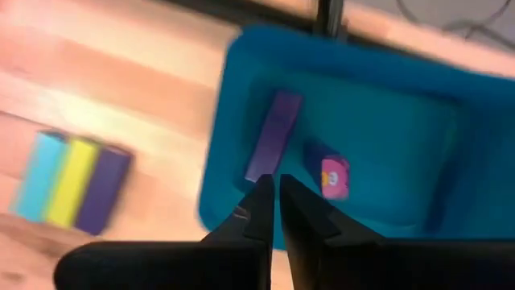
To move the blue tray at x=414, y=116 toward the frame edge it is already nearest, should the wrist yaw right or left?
left
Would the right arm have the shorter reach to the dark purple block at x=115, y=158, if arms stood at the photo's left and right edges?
no
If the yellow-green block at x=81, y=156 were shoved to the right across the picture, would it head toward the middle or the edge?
the middle
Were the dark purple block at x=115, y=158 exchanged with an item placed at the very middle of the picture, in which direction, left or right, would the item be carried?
left
